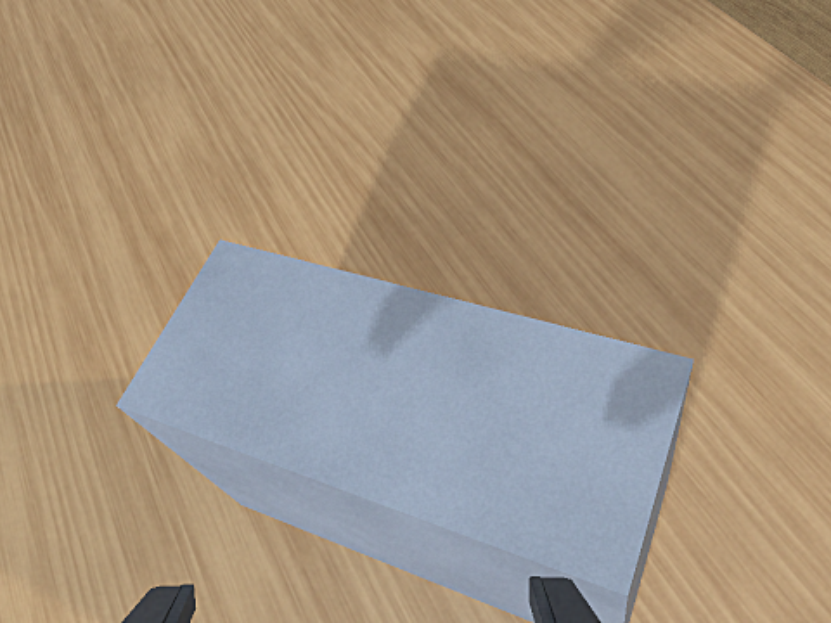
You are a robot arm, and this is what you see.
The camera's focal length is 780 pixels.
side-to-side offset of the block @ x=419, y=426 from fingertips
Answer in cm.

right: 1.2cm

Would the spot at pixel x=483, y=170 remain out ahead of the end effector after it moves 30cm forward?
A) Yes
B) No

B) No

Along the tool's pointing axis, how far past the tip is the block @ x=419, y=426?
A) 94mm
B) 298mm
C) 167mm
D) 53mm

D) 53mm

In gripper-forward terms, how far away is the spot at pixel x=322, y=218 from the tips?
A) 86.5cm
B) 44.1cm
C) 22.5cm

C) 22.5cm

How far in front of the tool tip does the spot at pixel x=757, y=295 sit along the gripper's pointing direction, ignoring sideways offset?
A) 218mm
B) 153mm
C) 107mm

B) 153mm

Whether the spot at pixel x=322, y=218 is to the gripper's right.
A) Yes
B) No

B) No

